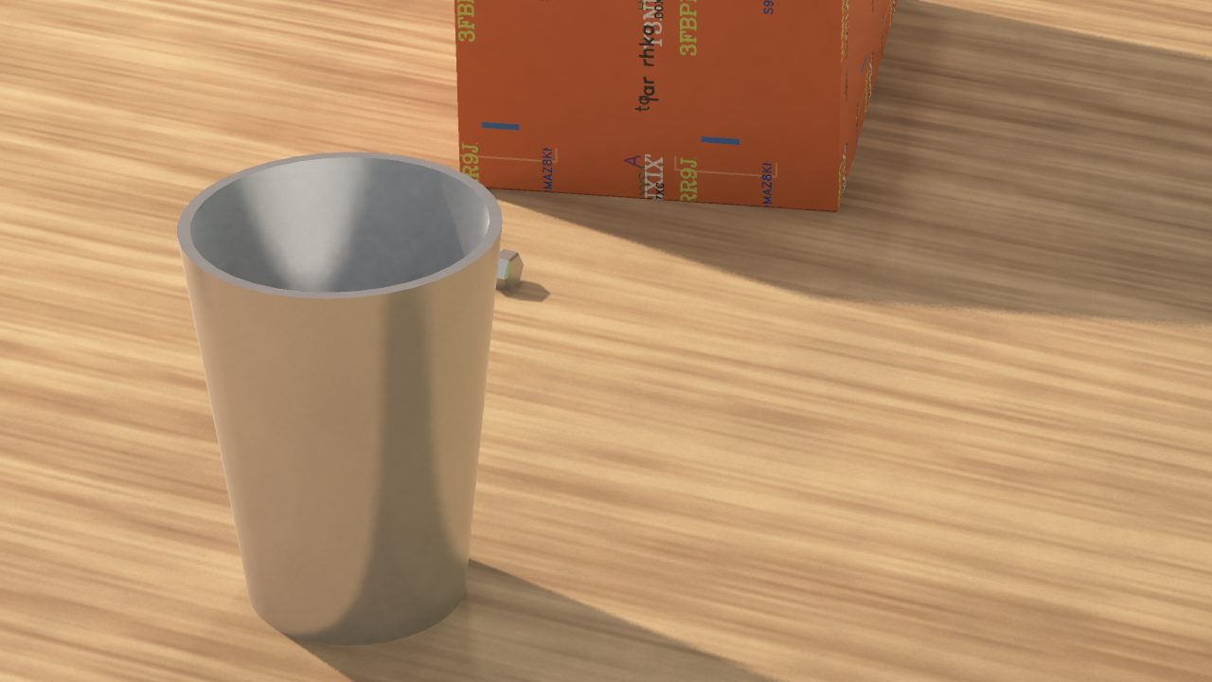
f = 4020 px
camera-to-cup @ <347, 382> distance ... 90.2 cm
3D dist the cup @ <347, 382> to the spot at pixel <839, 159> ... 27.0 cm
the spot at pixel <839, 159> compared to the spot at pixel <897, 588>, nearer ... The spot at pixel <897, 588>
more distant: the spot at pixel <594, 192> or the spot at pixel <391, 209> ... The spot at pixel <594, 192>
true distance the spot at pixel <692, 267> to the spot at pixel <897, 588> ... 17.5 cm
